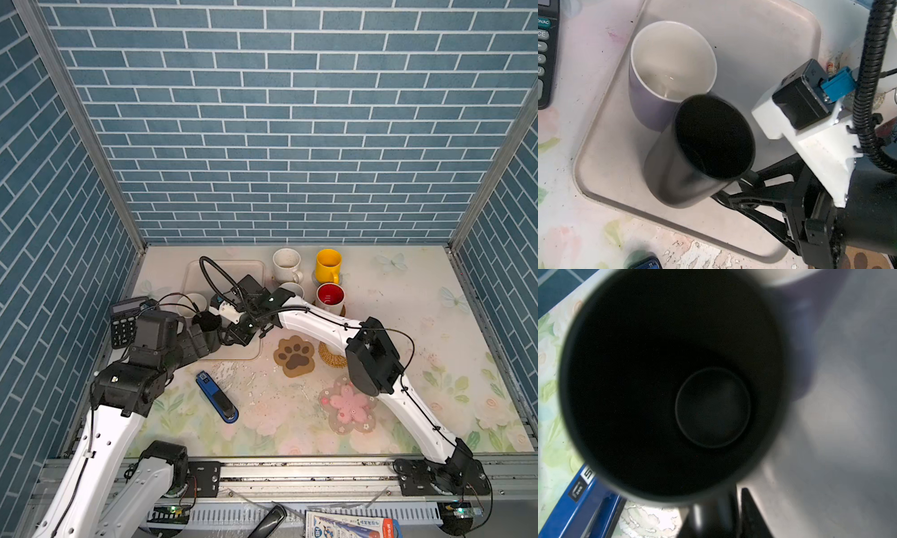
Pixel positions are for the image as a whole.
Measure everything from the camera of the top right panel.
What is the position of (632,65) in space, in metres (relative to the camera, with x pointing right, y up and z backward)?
(-0.081, 0.060, -0.247)

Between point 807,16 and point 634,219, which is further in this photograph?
point 807,16

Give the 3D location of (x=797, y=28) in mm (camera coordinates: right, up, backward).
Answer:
(127, 161, -478)

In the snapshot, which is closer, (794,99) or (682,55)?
(794,99)

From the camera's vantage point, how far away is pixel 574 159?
0.892ft

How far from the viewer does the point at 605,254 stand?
0.261 metres

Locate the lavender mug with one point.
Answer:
[668,73]

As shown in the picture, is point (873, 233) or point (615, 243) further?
point (615, 243)

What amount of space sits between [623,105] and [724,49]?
17.3cm

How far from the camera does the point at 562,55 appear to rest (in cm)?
31.4

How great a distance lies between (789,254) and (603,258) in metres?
0.224

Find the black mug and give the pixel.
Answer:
(697,151)

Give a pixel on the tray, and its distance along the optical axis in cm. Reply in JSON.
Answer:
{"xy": [737, 19], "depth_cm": 43.5}

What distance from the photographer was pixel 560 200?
0.855 ft

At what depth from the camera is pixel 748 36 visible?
432mm

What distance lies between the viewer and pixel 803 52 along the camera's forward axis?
46.4cm

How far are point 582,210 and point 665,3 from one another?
29.3 cm

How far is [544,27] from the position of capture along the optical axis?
11.48 inches

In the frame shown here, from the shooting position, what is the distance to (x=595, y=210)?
27.1 cm

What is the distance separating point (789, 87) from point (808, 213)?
88mm
